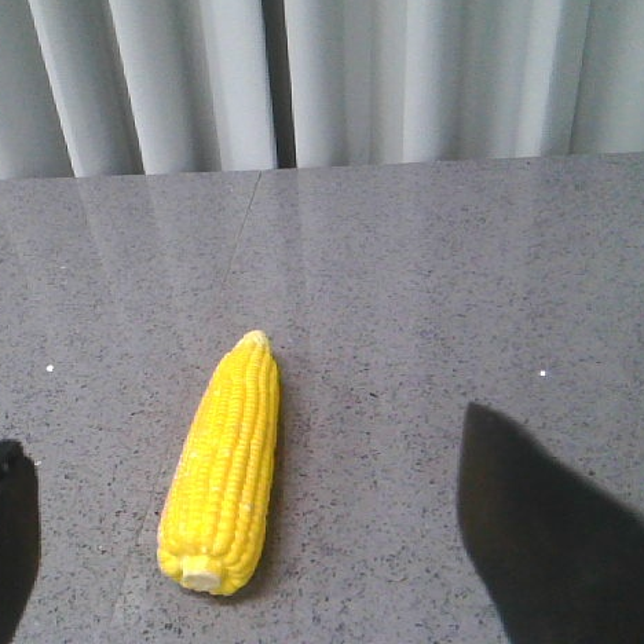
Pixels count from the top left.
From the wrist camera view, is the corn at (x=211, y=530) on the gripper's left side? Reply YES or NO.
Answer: YES
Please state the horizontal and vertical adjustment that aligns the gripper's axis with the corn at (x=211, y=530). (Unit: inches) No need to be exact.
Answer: 1 to the left, 5 down
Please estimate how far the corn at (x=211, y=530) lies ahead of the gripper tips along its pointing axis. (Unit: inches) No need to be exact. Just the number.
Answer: 6
